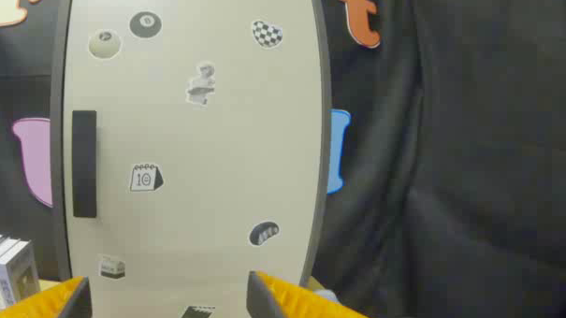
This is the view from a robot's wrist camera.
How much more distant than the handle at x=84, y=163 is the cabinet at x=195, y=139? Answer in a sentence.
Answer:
I'd say 7.2 centimetres.
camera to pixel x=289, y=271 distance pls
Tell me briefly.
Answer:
Estimated at 45.8 centimetres.
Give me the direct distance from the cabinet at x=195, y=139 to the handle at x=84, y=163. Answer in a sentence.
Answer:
My estimate is 14.2 centimetres.
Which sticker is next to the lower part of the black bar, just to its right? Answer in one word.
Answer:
Calendar
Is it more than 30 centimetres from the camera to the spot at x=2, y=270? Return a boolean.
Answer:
True
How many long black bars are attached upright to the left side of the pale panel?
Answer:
There is one long black bar on the left side of the panel.
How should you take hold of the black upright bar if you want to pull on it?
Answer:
Turn your gripper so the fingers close on the bar's left and right sides, then pull gently.
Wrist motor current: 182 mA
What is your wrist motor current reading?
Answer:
182 mA
